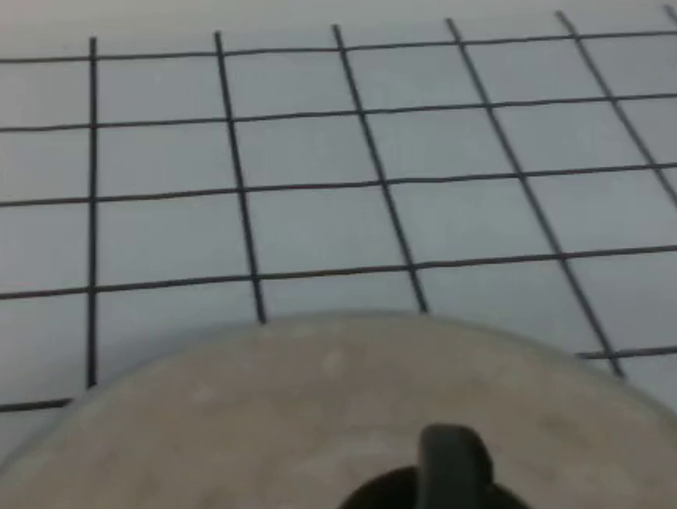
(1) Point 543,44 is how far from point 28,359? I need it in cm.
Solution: 25.6
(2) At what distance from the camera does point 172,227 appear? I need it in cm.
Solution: 30.1
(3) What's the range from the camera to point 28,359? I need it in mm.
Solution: 256
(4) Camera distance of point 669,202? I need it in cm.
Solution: 32.9
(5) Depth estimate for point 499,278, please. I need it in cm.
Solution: 29.4
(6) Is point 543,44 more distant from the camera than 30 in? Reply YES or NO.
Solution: NO
